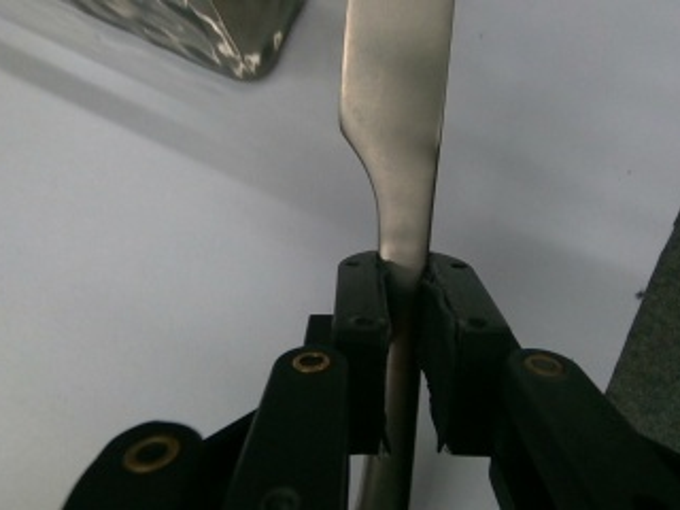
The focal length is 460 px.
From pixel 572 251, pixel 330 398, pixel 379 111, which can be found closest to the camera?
pixel 330 398

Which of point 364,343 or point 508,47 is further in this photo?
point 508,47

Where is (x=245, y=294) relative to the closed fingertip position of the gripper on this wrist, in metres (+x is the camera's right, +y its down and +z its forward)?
(-0.043, 0.004, 0.041)

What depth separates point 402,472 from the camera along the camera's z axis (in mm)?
96

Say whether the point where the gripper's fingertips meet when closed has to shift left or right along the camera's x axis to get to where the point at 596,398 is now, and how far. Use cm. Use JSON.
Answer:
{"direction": "right", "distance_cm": 2.3}

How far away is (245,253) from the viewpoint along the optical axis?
0.503ft

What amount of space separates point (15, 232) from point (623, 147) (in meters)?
0.205

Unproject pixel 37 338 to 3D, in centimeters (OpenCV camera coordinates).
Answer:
(-10.2, 2.8, 15.8)

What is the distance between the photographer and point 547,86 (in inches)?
5.83

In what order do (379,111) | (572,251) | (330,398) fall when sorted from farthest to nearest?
(572,251) → (379,111) → (330,398)

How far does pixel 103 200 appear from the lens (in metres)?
0.158

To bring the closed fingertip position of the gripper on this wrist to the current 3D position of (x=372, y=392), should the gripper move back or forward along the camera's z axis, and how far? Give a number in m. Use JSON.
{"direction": "back", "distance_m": 0.035}

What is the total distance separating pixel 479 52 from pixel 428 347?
0.354 ft

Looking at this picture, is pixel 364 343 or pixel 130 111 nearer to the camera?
pixel 364 343

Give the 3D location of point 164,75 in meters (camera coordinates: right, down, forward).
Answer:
(-0.059, -0.061, 0.157)

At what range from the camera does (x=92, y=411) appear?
15.6 centimetres

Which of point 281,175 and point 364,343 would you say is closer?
point 364,343

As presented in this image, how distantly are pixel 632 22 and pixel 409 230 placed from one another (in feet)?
0.393

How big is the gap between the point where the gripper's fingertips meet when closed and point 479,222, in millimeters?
53

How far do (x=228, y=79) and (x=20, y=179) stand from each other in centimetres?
7.9

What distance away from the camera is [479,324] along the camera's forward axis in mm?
77

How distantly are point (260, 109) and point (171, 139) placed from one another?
3.2cm

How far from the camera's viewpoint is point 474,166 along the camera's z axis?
14.9 cm

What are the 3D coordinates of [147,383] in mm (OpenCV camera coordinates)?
(-64, 43, 155)

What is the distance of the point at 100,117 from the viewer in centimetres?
15.8

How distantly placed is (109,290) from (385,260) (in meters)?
0.106

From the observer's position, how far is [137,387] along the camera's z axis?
155mm
